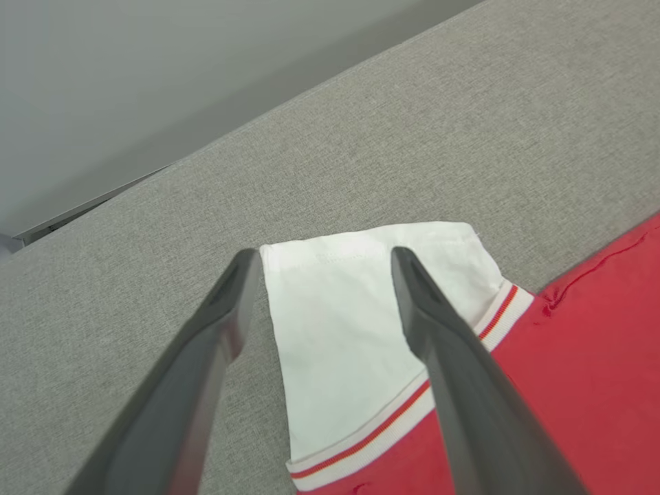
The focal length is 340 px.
Operator: What's the z-distance of the spot at pixel [542, 402] from the camera?
Robot: It's 0.188m away.
Operator: What depth does the camera see the spot at pixel [456, 286] at?
Robot: The camera is 0.201m from the spot at pixel [456, 286].
Operator: What's the distance from my viewpoint to the spot at pixel [166, 56]?
Robot: 0.354m from the camera.
Operator: The spot at pixel [340, 182] and the spot at pixel [166, 56]: distance?
Robot: Roughly 0.281m in a straight line.
